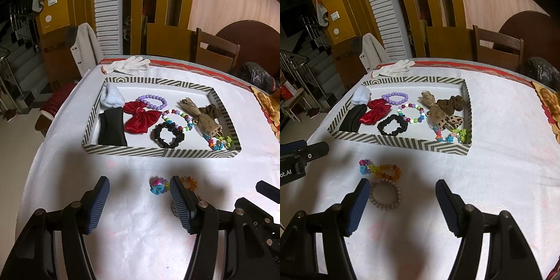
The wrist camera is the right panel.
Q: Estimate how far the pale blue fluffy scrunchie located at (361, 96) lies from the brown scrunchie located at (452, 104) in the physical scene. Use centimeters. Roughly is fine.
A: about 24cm
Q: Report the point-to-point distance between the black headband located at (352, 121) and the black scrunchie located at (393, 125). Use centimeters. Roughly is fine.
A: about 10cm
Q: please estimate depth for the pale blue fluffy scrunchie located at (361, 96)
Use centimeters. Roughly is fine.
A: about 33cm
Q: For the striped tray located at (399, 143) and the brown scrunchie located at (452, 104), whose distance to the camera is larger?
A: the brown scrunchie
